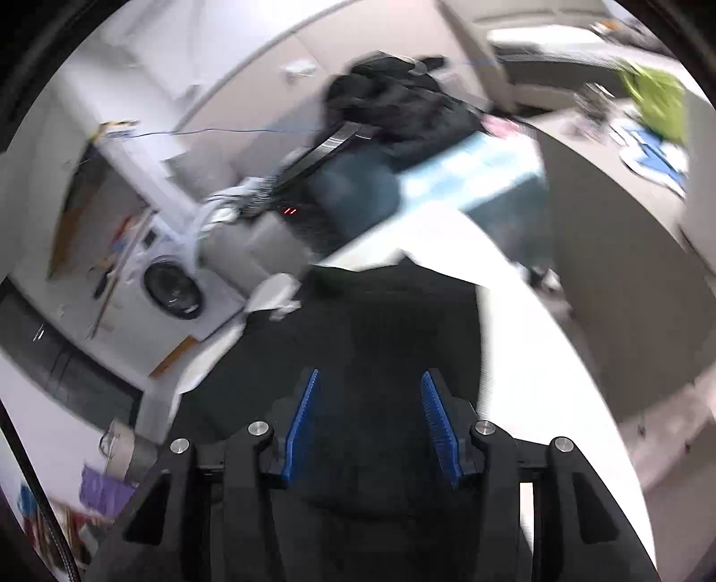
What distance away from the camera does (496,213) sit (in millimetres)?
513

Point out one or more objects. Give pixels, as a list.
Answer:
- sweater (385, 340)

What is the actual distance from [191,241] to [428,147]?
118.3cm

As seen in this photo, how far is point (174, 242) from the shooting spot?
1340 mm

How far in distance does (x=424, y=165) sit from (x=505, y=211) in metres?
0.295

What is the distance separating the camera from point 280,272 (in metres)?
1.362

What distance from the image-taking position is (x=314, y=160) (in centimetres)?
48.4

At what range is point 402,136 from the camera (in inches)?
28.12

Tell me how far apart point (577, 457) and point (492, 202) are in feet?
1.792

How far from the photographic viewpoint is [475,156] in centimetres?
58.6

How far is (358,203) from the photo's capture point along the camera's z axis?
0.555m

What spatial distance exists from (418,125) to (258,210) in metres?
0.941

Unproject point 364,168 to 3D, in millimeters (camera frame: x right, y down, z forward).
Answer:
(-1, -293, 534)

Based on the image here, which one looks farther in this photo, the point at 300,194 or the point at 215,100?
the point at 215,100

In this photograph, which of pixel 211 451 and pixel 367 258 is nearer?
pixel 211 451

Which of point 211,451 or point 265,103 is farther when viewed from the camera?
point 265,103

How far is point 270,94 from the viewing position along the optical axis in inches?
59.48

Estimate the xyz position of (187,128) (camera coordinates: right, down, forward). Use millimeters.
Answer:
(-1412, -1399, 1475)
